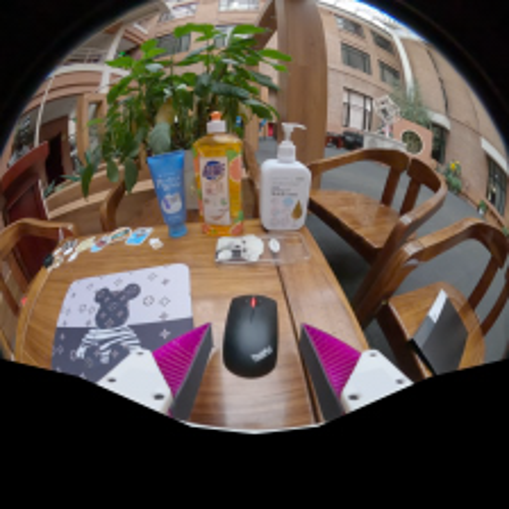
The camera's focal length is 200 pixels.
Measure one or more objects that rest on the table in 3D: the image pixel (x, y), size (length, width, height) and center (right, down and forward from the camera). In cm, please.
1. black computer mouse: [251, 323], [8.9, 5.3, 2.6], [-0.5, 8.6, 19.8] cm

